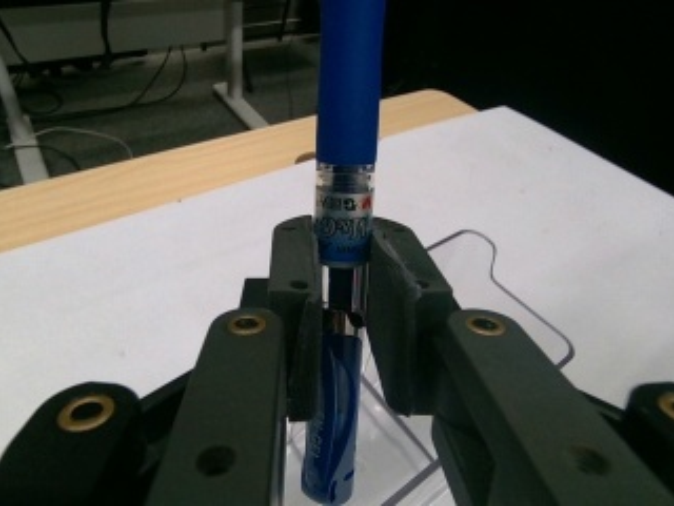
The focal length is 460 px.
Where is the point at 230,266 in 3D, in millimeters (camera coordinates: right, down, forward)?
(-71, 9, 298)

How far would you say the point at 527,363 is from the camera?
66mm

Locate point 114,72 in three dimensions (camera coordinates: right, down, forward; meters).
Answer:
(-0.933, -0.755, 1.852)

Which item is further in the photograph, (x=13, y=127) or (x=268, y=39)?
(x=268, y=39)

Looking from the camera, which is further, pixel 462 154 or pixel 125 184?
pixel 462 154

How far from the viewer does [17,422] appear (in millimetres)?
208

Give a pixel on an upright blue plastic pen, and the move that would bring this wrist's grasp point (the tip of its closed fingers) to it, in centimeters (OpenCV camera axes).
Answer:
(346, 127), offset (0.0, -3.3, -1.9)

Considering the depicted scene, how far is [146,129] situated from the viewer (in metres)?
1.590

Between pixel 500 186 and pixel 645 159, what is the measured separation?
0.429 m

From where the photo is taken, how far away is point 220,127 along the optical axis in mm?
1665

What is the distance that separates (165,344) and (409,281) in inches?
8.04

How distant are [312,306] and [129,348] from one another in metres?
0.205

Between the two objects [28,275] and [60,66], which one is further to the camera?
[60,66]

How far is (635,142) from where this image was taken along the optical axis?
0.707m

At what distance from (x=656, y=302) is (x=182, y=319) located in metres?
0.323

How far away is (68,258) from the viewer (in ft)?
0.926

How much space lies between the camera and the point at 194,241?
0.310 metres

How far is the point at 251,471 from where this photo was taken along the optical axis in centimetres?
4.7
